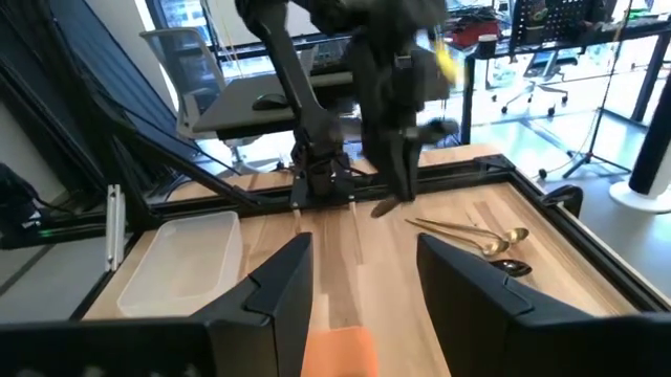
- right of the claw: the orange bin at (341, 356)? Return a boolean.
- False
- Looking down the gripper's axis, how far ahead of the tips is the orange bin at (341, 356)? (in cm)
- 19.6 cm
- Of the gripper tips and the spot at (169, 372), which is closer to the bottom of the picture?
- The spot at (169, 372)
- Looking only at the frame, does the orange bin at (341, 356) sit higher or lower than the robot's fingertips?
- Lower
